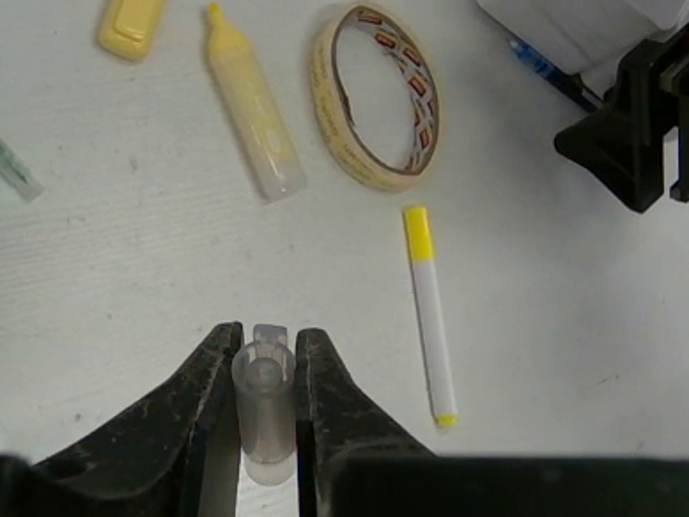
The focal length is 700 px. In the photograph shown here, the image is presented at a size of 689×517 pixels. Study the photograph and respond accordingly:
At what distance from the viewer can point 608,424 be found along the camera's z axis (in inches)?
17.97

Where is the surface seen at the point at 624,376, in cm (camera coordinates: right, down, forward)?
(18.4, 7.8, 47.0)

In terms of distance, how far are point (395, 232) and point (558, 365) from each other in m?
0.141

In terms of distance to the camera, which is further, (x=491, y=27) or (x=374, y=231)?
(x=491, y=27)

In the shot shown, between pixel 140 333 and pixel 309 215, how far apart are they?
108 millimetres

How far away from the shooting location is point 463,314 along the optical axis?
1.343ft

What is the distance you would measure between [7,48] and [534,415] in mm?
348

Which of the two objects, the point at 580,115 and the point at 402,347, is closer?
the point at 402,347

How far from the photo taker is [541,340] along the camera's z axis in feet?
1.435

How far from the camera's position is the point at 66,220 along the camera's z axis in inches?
11.93

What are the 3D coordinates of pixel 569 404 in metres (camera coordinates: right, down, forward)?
(0.140, 0.091, 0.442)

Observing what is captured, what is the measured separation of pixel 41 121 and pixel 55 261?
0.209 ft

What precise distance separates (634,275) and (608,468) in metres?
0.491

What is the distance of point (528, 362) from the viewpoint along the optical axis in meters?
0.430

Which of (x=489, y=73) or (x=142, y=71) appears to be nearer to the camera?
(x=142, y=71)

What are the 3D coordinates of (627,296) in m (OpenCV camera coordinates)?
(0.191, 0.026, 0.483)

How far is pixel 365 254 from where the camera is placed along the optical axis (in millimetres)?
381

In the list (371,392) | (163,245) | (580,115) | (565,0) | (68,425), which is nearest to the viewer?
(68,425)

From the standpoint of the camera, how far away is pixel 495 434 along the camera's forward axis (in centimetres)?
40.9

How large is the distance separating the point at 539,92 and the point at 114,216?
294 millimetres

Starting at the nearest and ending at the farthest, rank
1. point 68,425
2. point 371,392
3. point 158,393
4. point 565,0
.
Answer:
1. point 158,393
2. point 68,425
3. point 371,392
4. point 565,0

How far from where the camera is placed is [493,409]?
411 millimetres

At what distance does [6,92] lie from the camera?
0.974 ft
